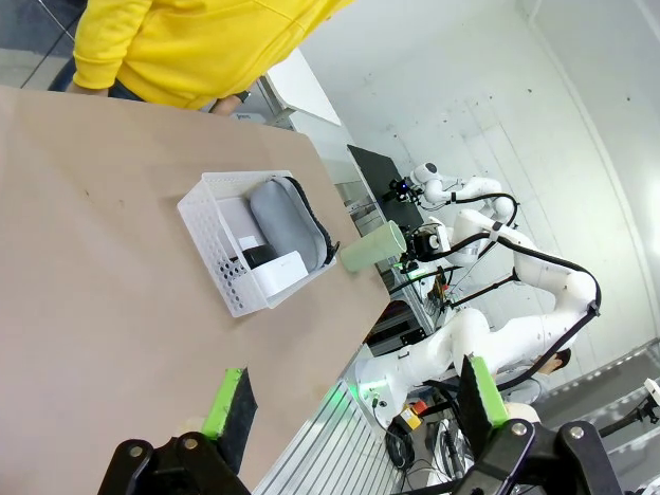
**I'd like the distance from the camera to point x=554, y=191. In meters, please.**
Somewhere near 2.5 meters.

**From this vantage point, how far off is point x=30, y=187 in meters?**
Close to 0.3 meters.

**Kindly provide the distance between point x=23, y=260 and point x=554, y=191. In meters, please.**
It comes to 3.0 meters.

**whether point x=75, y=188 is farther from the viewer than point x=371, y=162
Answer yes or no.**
No

